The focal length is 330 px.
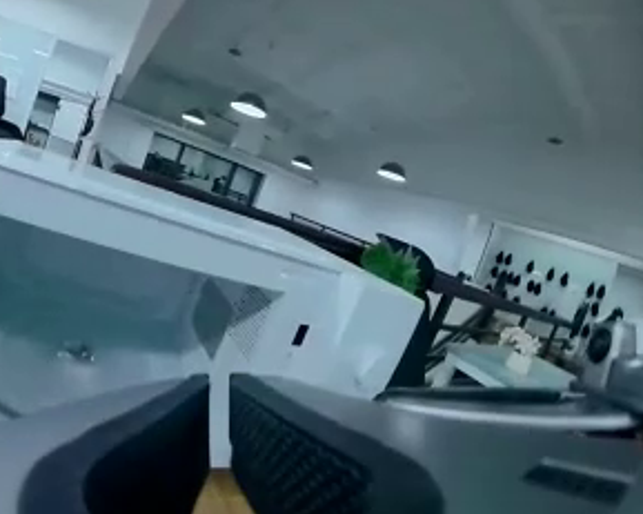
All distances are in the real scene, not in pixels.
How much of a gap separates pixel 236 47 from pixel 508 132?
3.178 meters

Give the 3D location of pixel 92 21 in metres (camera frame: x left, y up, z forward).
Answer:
(2.648, 2.924, 2.827)

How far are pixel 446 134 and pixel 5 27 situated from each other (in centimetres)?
562.2

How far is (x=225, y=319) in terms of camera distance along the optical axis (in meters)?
0.358

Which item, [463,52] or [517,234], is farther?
[517,234]

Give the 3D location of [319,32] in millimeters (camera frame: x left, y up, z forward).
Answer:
(-87, 2000, 2683)

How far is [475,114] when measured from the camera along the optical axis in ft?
11.647

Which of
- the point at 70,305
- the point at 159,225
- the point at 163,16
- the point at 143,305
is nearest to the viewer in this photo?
the point at 159,225

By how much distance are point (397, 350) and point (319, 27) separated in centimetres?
309.2

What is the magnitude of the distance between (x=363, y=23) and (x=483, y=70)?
117.3 cm

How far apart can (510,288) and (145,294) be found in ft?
23.600

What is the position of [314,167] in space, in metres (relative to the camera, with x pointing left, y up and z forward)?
(0.074, 1.477, 5.570)

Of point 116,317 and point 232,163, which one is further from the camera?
point 232,163

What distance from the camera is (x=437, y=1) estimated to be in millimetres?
2077

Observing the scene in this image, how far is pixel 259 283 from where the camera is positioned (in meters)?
0.266

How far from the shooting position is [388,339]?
32.5 centimetres

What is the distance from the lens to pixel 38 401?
22.3 centimetres

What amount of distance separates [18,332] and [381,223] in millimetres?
5780

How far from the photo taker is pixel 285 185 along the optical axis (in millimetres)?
5518

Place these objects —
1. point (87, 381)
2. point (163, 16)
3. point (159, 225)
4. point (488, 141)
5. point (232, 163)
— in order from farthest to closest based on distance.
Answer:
1. point (232, 163)
2. point (488, 141)
3. point (163, 16)
4. point (87, 381)
5. point (159, 225)

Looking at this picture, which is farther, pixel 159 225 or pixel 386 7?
pixel 386 7

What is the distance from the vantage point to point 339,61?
3.101 metres

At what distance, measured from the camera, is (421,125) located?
4.099 metres
